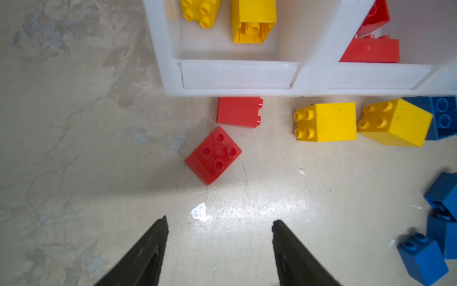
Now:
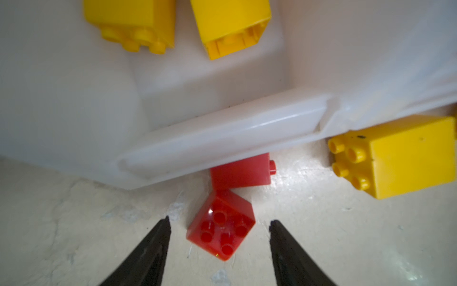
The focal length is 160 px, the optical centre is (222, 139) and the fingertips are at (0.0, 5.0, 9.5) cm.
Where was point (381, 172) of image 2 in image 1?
[320, 124]
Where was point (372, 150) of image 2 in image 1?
[317, 109]
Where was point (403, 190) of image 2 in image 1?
[331, 139]
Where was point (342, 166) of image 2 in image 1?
[300, 130]
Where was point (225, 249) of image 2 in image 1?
[217, 166]
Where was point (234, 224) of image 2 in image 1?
[227, 146]
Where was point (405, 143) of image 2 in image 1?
[333, 109]
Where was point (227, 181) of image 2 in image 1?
[229, 118]
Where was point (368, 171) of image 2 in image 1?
[314, 124]
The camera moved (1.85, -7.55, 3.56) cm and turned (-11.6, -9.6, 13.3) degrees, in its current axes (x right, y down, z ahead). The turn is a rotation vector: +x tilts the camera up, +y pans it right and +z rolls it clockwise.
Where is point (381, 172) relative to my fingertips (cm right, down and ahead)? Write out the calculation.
In image 1: (320, 124)
Lens distortion: small
Without the rotation = (320, 124) rotated by (11.6, 9.6, -13.3) degrees = (357, 55)
Shift in y = 55 - 172 = -117 px
Pixels from centre = 55 - 139 = -84 px
Depth = (focal length * move down - pixels from centre * move ahead) / shift = (160 * (-7.55) - (-84) * 3.56) / (-117) = (-1208 - (-299.04)) / (-117) = -908.96 / (-117) = 7.8 cm
Right of the camera = (x - centre x) * depth / focal length = (381 - 222) * 7.8 / 160 = 7.8 cm
Down from the camera = (y - centre y) * depth / focal length = (172 - 139) * 7.8 / 160 = 1.6 cm
Offset = (right, down, depth) - fingertips = (7.8, 1.6, 7.8) - (0.0, 5.0, 9.5) = (7.8, -3.4, -1.7) cm
Between the fingers? no
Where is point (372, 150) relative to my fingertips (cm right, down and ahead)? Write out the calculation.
In image 1: (317, 109)
Lens distortion: small
Without the rotation = (317, 109) rotated by (11.6, 9.6, -13.3) degrees = (352, 37)
Shift in y = 37 - 150 = -113 px
Pixels from centre = 37 - 139 = -102 px
Depth = (focal length * move down - pixels from centre * move ahead) / shift = (160 * (-7.55) - (-102) * 3.56) / (-113) = (-1208 - (-363.12)) / (-113) = -844.88 / (-113) = 7.5 cm
Right of the camera = (x - centre x) * depth / focal length = (372 - 222) * 7.5 / 160 = 7.0 cm
Down from the camera = (y - centre y) * depth / focal length = (150 - 139) * 7.5 / 160 = 0.5 cm
Offset = (right, down, depth) - fingertips = (7.0, 0.5, 7.5) - (0.0, 5.0, 9.5) = (7.0, -4.5, -2.0) cm
Between the fingers? no
